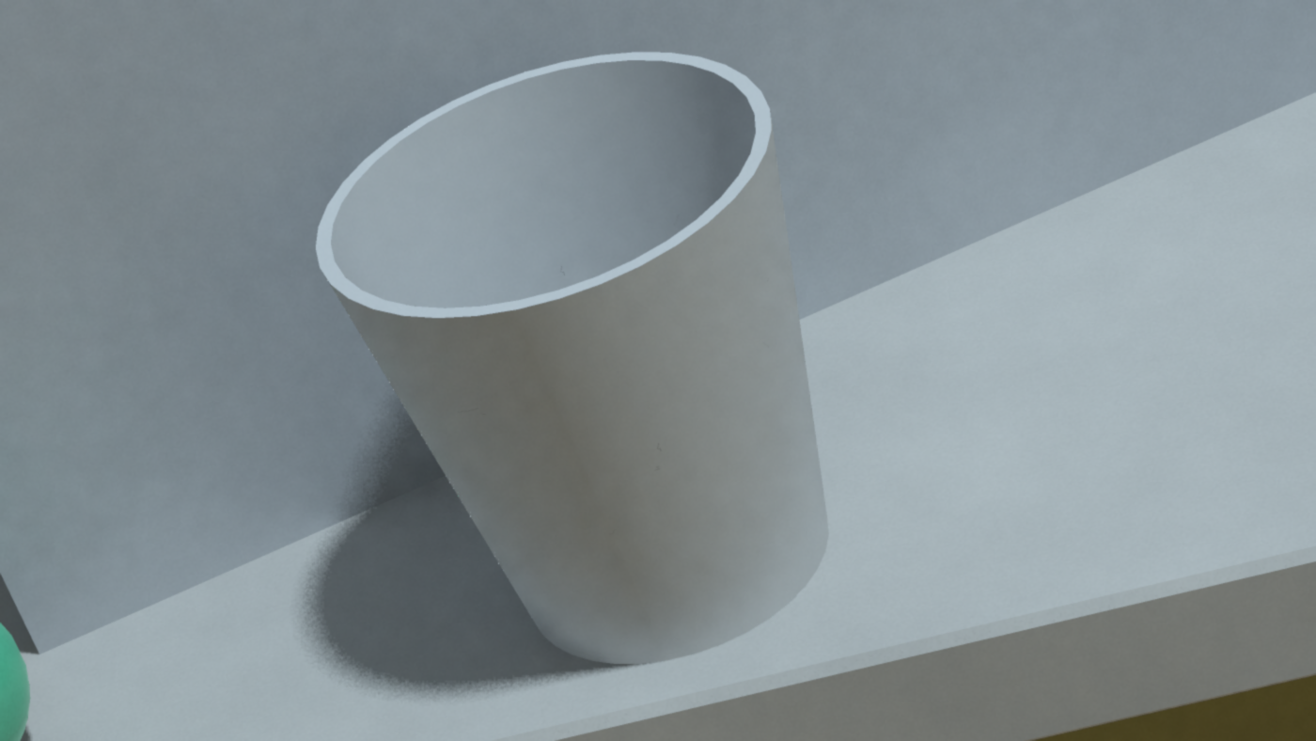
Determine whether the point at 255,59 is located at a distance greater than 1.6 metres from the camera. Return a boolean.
False

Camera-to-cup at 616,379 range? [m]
0.656

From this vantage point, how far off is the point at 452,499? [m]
0.771

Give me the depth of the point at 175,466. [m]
0.758

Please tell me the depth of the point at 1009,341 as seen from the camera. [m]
0.760

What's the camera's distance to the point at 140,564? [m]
0.766

